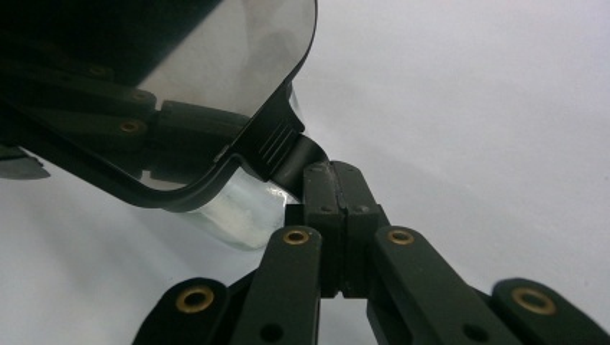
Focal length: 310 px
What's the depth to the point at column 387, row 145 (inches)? 7.1
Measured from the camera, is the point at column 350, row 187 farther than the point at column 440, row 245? no
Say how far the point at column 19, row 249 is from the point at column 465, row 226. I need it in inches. 10.8
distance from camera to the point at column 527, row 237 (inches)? 5.6
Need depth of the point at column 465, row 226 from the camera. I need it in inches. 5.9
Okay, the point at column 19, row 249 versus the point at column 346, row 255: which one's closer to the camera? point at column 346, row 255
